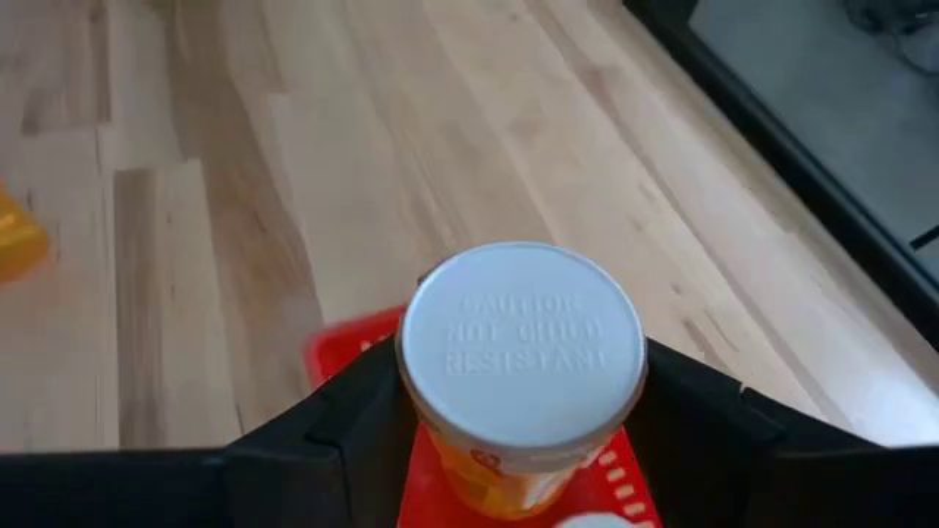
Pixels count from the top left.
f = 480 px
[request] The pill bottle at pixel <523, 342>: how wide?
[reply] 4.5 centimetres
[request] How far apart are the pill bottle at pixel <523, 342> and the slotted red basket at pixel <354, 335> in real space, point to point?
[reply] 9.7 centimetres
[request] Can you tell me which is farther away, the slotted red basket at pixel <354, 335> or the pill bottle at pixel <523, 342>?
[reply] the slotted red basket
